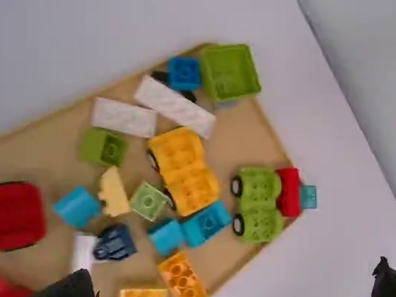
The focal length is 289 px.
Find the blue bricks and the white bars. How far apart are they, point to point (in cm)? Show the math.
Blue bricks: at (206, 223), depth ≈ 34.2 cm
White bars: at (173, 106), depth ≈ 34.1 cm
Gap across the image ≈ 14.4 cm
Depth gap = 34.2 - 34.1 = 0.1 cm
Total distance = √(gap across the image² + depth gap²) = √(14.4² + 0.1²) = 14.4 cm
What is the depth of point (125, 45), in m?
0.340
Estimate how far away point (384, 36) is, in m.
0.409
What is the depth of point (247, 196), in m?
0.360
